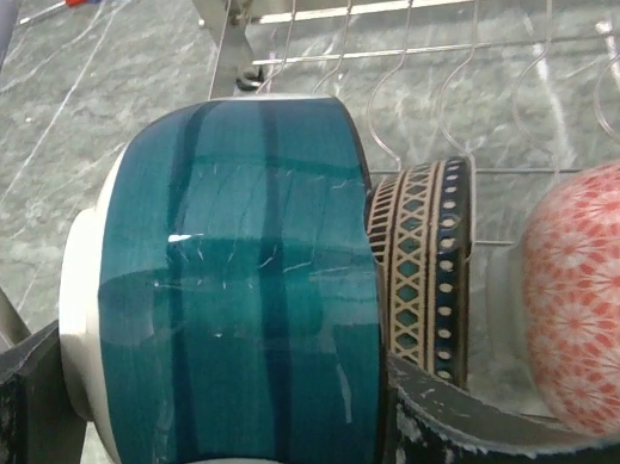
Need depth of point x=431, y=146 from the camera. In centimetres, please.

35

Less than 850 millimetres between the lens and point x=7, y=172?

yes

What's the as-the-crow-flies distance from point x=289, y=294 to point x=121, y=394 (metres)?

0.04

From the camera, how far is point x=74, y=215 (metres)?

0.39

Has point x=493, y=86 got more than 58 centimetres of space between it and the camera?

no

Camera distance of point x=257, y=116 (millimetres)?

106

